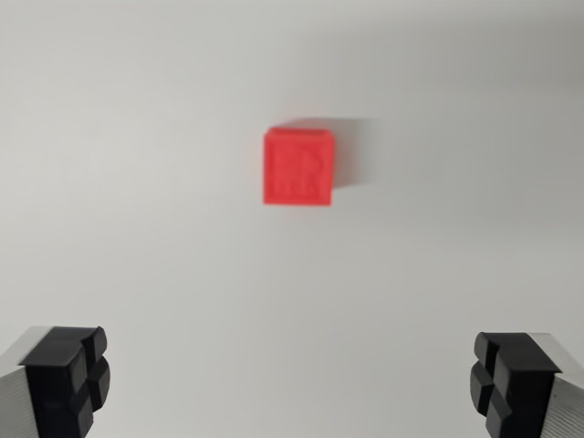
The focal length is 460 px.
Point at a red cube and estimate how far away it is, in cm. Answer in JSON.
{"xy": [298, 155], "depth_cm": 35.0}
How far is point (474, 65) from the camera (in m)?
0.382
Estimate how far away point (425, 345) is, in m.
0.454
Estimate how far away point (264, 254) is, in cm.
42.9
